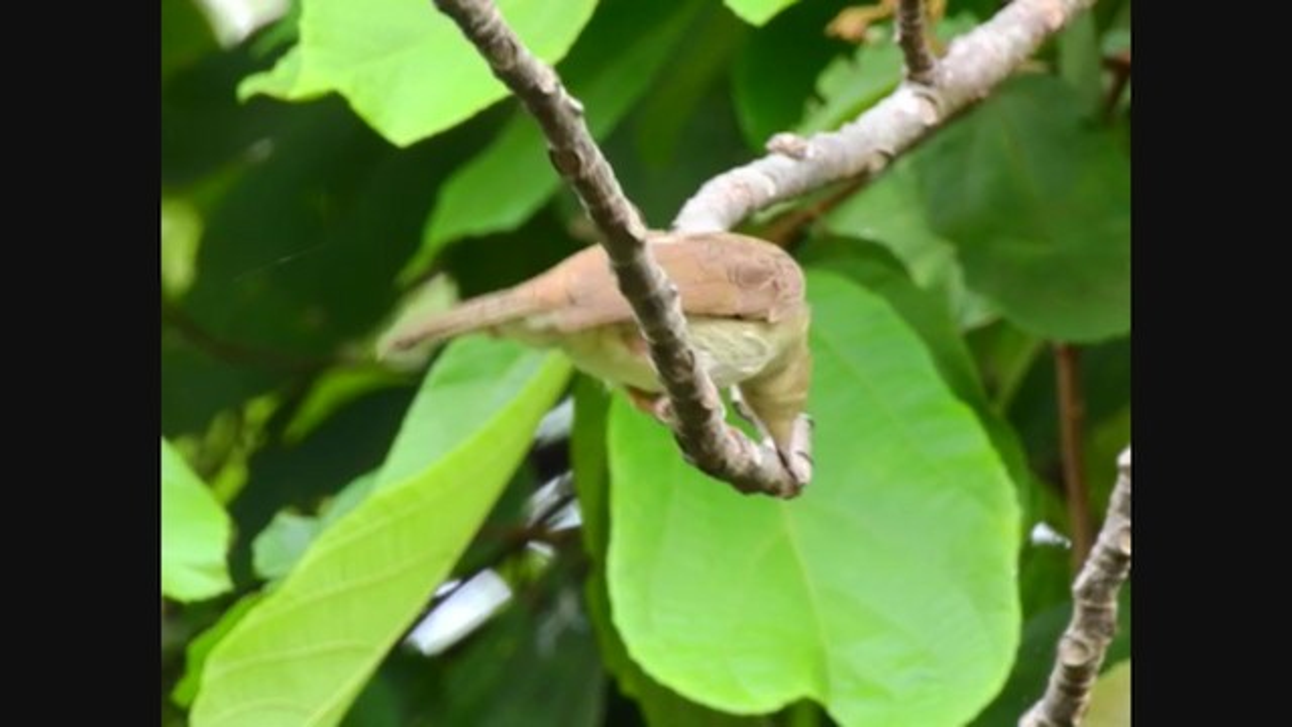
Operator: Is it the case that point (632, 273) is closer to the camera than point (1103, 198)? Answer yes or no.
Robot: Yes
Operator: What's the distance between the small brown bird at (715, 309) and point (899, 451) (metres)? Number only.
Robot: 0.29
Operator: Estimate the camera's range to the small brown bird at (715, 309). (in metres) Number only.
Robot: 1.13
